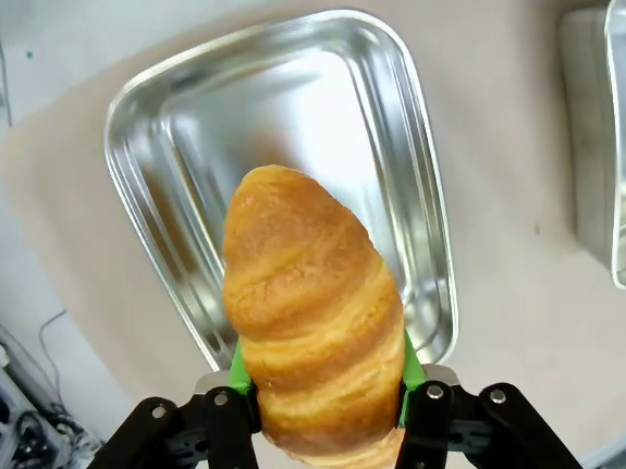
the bread at (310, 299) vs the bare container at (180, 136) farther	the bare container
more remote of pixel (576, 250) and pixel (103, 59)	pixel (103, 59)
pixel (346, 19) camera distance	5.2 inches
depth reading for pixel (527, 37)	7.3 inches
nearest pick (pixel (397, 307), pixel (489, 19))	pixel (397, 307)
